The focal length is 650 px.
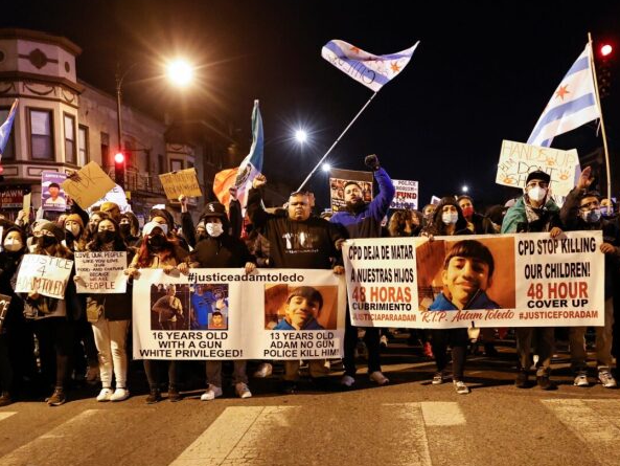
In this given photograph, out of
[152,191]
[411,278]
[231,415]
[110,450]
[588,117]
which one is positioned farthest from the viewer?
[152,191]

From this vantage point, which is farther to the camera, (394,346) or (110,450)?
(394,346)

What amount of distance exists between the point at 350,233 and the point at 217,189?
196 inches

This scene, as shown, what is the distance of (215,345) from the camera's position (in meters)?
7.27

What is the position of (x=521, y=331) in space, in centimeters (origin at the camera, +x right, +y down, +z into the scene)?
(234, 109, 713)

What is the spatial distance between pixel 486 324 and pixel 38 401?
16.8ft

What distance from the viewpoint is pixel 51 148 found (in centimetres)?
2837

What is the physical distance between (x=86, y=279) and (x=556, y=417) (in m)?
5.06

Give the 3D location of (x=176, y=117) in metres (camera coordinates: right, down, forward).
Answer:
(-9.03, -7.73, 43.89)

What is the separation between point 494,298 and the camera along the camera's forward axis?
7.15 m

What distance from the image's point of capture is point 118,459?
4.92 m

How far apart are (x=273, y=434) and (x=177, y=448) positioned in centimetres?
82

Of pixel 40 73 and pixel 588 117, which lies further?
pixel 40 73

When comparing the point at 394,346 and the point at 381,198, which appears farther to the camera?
the point at 394,346

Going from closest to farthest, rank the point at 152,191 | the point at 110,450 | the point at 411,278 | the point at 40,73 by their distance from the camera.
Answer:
the point at 110,450, the point at 411,278, the point at 40,73, the point at 152,191

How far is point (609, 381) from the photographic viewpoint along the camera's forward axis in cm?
677

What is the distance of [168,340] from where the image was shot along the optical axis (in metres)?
7.28

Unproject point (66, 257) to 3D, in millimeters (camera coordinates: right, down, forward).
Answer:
(-2794, 278, 7394)

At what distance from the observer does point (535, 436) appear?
200 inches

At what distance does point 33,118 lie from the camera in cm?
2778

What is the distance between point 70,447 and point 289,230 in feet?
11.0

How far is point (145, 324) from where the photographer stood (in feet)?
23.9

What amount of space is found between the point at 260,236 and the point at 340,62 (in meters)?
3.57
